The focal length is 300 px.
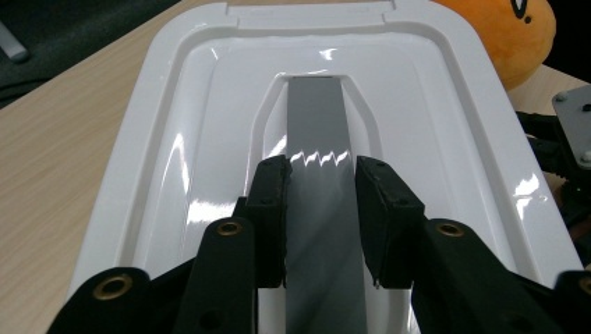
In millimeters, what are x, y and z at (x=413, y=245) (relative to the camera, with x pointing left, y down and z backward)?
(-29, 20, -75)

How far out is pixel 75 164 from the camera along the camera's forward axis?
30.1 cm

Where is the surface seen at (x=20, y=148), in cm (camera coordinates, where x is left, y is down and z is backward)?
(28.6, -2.0, -31.1)

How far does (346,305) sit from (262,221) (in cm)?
3.4

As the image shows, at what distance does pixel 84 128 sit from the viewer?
32.3 cm

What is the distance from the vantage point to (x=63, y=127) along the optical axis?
1.066 feet

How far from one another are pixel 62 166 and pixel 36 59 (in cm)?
140.9

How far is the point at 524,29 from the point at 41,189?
461mm

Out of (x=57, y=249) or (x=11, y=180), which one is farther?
(x=11, y=180)

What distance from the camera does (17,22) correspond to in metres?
1.416

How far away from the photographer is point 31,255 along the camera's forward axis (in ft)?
0.842

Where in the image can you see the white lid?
(188, 139)

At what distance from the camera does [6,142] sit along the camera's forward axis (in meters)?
0.314

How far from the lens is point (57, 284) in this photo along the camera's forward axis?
0.245m

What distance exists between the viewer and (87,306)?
0.051m

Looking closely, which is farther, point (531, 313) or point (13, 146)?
point (13, 146)

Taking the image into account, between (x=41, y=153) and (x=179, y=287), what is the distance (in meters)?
0.340

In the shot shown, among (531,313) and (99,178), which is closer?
(531,313)
